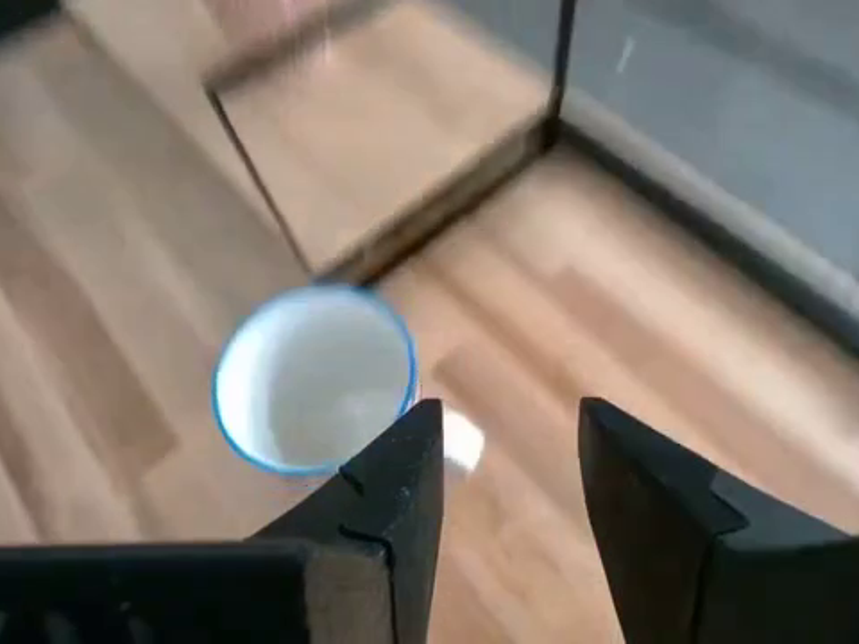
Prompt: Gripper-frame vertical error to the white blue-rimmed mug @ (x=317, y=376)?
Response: 0.063 m down

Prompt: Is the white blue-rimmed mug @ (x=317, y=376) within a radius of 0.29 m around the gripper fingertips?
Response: yes

